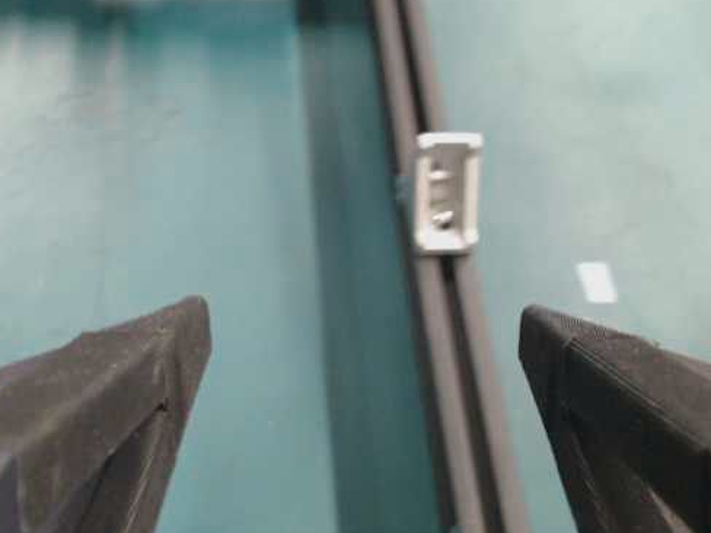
Q: For the fitting near x=448, y=191 and the point at x=350, y=136, whose distance to the camera is larger? Tell me briefly.
A: The point at x=350, y=136 is deeper.
Q: Say how far the point at x=622, y=165 is from the fitting near x=448, y=191. In mm, please. A rough figure will do. Tell me briefly.
A: About 115 mm.
Q: How far does the point at x=303, y=407 lie from the point of view of this shot (mm)? A rough figure will do. Tell me briefly.
A: Its depth is about 299 mm.
Q: Verify: the point at x=485, y=436 has smaller depth from the camera than the point at x=622, y=165.
A: yes
Q: So how far away from us is the point at x=576, y=181 in this picture (mm)? A rough figure will do. Tell me briefly.
A: 380 mm.
Q: What's the as-the-crow-flies distance from the point at x=576, y=181 to the point at x=303, y=407 (mm)? A rough figure will do. Tell me briefly.
A: Somewhere around 156 mm.
